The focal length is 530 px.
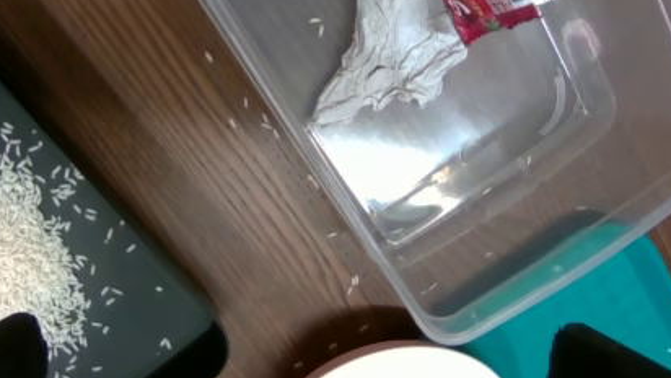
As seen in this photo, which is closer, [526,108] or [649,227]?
[649,227]

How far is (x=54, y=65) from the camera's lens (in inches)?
11.24

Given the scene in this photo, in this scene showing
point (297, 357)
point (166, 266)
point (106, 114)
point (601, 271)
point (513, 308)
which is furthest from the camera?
point (601, 271)

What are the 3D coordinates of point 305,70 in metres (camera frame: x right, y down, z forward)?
(-0.018, -0.070, 0.309)

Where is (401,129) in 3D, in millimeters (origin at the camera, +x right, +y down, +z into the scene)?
(41, -38, 334)

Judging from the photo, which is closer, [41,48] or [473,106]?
[41,48]

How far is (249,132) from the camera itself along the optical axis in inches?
12.51

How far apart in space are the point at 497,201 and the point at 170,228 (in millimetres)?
213

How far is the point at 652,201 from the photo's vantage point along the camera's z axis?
0.27 m

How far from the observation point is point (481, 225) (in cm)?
36.3

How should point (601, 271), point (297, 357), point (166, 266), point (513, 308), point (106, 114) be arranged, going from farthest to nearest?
1. point (601, 271)
2. point (297, 357)
3. point (166, 266)
4. point (106, 114)
5. point (513, 308)

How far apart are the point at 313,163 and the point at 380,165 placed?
44 millimetres

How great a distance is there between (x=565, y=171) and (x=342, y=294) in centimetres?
17.1

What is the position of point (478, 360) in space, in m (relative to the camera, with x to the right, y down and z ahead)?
(0.092, 0.112, 0.359)

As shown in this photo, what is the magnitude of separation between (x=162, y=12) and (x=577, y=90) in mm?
265

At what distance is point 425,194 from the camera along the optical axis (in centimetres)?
34.9

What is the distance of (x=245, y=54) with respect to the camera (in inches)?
11.76

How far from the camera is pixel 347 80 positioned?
305mm

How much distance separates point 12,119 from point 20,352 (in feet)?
0.81

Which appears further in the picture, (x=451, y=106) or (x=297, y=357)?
(x=297, y=357)

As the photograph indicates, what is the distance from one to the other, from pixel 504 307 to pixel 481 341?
13.4 centimetres

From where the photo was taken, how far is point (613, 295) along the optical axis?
398mm

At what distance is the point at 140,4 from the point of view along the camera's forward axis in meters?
0.29
